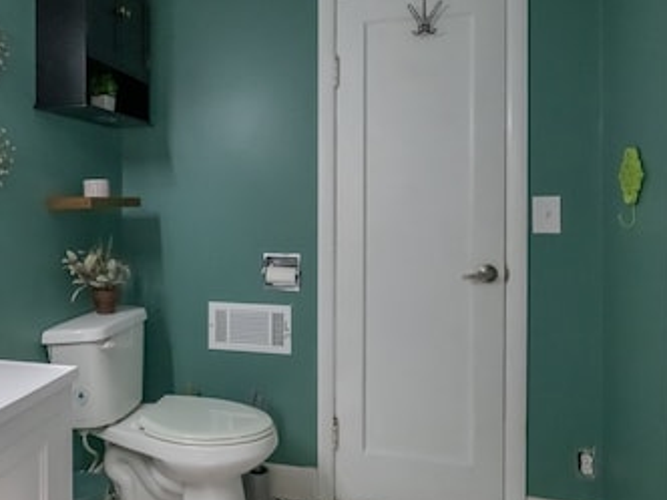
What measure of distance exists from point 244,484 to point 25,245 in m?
1.21

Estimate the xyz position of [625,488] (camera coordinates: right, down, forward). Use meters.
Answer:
(0.89, 0.74, 2.09)

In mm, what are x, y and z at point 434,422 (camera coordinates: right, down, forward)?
(360, 650, 2361)

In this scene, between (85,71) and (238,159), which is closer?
(85,71)

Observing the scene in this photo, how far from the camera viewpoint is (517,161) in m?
2.25

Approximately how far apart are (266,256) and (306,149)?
47 cm

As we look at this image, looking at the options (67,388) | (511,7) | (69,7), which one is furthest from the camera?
(511,7)

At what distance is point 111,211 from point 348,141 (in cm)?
104

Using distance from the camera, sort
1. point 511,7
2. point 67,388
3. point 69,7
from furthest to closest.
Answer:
point 511,7 → point 69,7 → point 67,388

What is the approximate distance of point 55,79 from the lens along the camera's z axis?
5.55 feet

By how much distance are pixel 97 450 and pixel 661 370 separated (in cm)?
187

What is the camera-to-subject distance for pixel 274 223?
236 cm

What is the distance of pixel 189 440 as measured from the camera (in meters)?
1.81

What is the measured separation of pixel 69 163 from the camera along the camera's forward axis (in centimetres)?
195

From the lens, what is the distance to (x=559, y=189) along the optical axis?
2.26m

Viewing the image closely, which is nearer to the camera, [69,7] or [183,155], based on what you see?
[69,7]

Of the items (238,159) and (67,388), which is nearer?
(67,388)

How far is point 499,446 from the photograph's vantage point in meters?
2.35

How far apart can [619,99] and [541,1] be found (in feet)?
1.56

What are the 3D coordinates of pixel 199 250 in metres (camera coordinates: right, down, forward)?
(-0.58, 0.00, 2.39)

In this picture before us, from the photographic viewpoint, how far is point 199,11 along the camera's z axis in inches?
90.4

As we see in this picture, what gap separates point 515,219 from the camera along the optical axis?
227 centimetres

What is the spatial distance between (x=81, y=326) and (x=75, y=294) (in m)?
0.17
